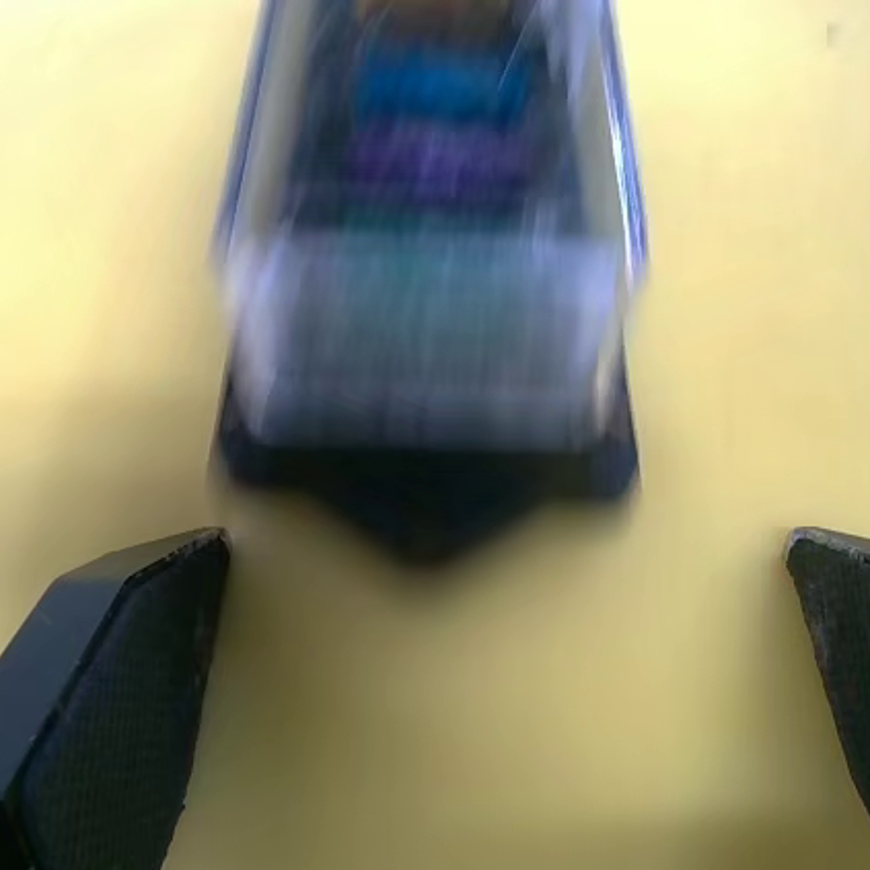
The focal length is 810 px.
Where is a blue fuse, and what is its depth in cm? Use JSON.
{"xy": [416, 81], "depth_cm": 9.3}
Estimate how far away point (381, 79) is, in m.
0.09
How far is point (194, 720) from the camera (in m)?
0.09
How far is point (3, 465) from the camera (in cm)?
10.4
